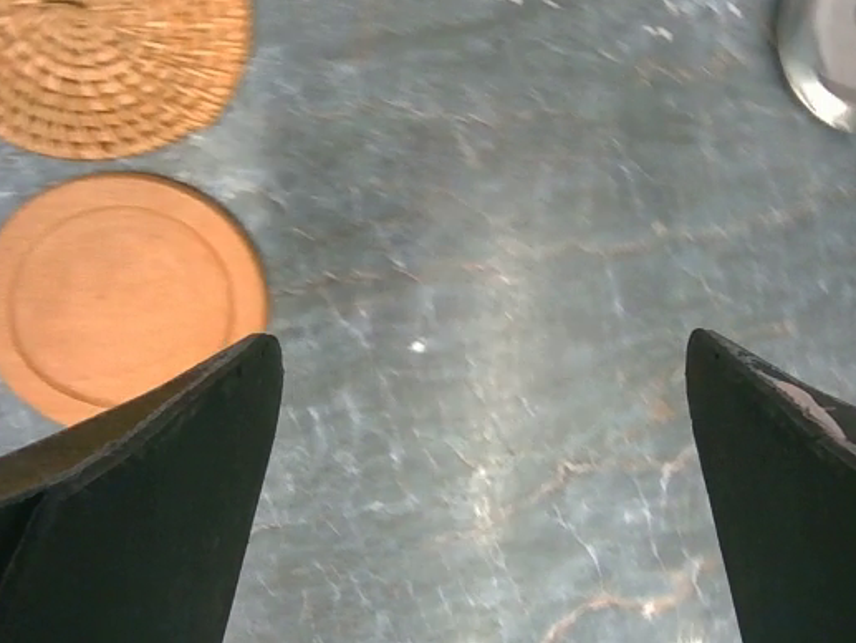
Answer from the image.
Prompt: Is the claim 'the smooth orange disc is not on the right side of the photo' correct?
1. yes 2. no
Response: 1

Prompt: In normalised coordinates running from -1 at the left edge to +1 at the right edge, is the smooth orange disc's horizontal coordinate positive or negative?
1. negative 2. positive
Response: 1

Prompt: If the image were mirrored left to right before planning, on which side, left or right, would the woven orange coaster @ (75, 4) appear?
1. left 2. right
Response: 2

